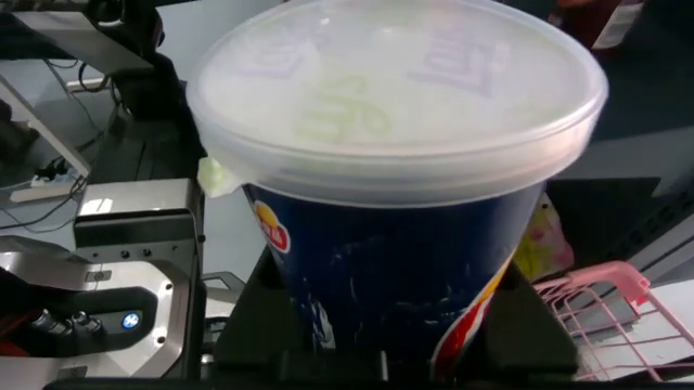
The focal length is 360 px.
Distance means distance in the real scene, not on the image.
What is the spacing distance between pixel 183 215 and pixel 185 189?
1.40 inches

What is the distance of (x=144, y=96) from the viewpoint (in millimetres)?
465

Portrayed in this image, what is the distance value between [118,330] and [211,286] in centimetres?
50.9

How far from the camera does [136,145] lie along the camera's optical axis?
1.561ft

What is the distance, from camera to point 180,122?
49.4 cm

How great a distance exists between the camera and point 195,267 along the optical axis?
0.417 m

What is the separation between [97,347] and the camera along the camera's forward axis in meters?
0.354

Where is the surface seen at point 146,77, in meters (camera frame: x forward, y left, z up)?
(0.447, 0.254, 0.149)

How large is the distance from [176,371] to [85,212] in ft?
0.711

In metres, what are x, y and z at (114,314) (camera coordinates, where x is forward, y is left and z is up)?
(0.378, 0.250, -0.130)

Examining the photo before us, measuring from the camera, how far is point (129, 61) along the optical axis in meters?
0.428

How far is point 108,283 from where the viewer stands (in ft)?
1.247

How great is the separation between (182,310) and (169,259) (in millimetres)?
70

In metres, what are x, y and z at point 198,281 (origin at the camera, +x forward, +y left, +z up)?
(0.414, 0.173, -0.102)

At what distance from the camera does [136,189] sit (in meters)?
0.439

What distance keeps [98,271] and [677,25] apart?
59.8cm

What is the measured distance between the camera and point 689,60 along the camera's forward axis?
28.5 centimetres

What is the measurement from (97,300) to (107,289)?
1.5cm
